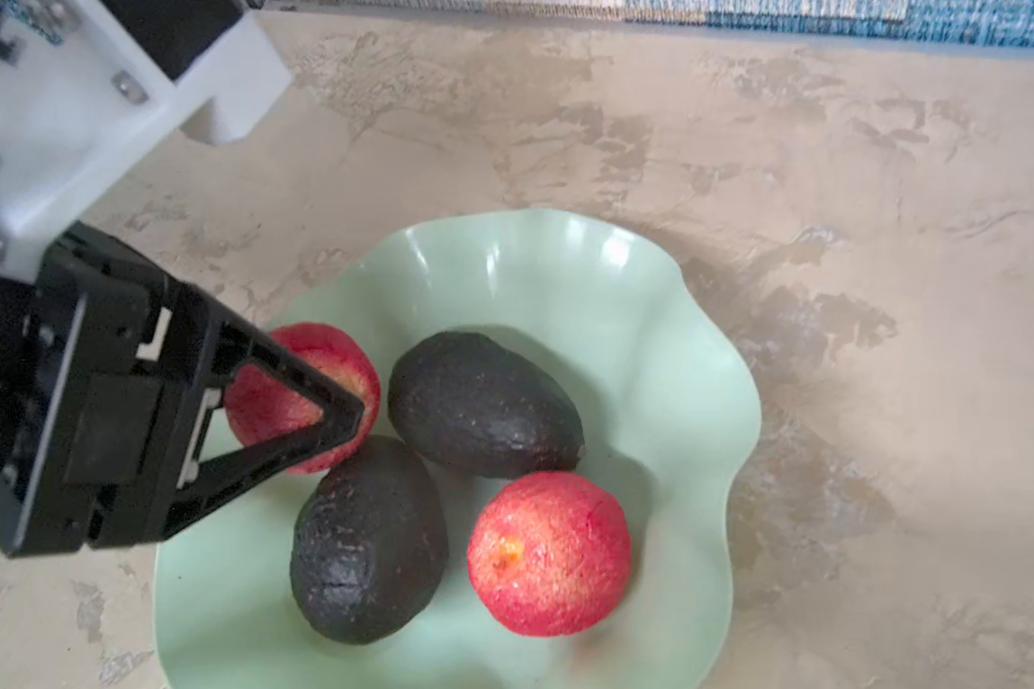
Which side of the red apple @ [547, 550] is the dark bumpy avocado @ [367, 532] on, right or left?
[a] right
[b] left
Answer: [b] left
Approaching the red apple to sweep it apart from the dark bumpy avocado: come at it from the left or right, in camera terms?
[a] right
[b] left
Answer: [b] left
